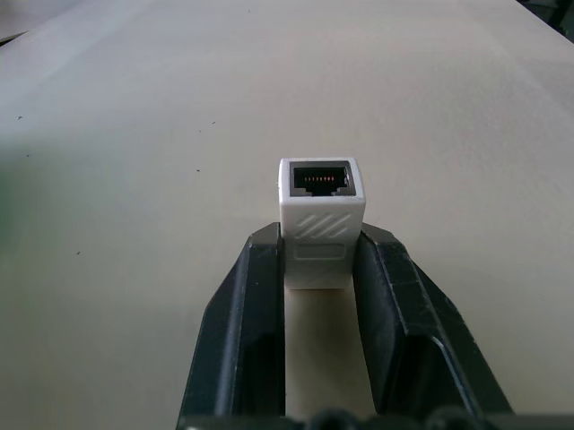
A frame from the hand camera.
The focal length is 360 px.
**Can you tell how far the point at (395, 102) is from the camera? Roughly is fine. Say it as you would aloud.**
nineteen centimetres

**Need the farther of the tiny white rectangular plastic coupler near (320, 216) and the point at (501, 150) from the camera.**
the point at (501, 150)

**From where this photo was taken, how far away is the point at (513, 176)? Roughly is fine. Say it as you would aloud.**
fifteen centimetres

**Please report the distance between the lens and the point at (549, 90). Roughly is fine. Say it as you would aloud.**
twenty-one centimetres

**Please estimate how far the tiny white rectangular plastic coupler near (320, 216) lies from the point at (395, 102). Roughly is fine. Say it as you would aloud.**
fourteen centimetres

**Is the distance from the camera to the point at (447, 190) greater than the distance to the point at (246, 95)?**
no

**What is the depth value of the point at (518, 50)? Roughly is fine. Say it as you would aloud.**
twenty-five centimetres

